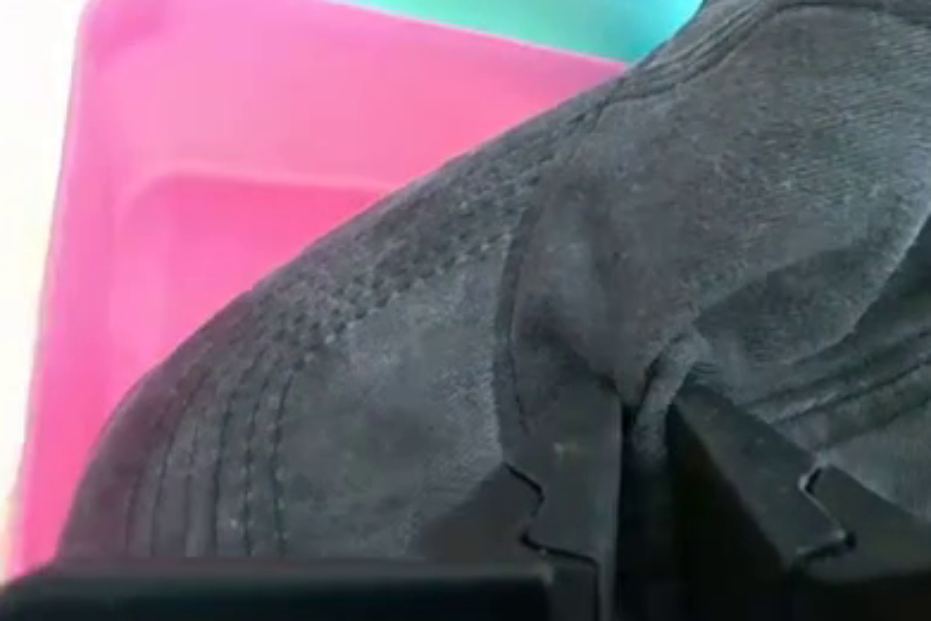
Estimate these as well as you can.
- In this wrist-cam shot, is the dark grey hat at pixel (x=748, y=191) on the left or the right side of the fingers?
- Right
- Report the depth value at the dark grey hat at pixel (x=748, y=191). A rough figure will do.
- Roughly 10 centimetres
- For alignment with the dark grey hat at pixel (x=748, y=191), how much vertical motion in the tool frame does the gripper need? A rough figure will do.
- Up: 3 centimetres
